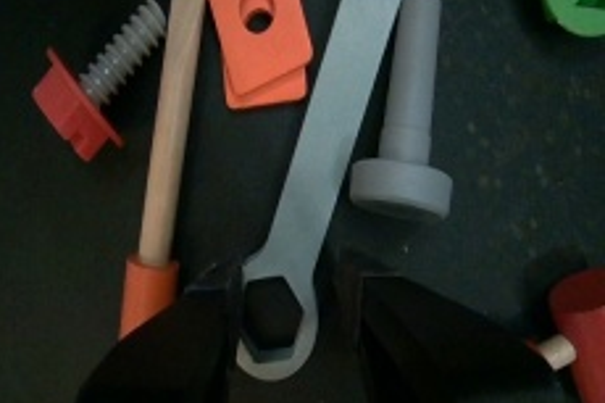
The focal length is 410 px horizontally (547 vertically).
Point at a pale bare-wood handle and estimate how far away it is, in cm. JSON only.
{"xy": [188, 9], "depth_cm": 14.3}
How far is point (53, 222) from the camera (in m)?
0.170
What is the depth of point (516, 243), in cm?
15.3
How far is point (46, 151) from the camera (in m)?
0.168
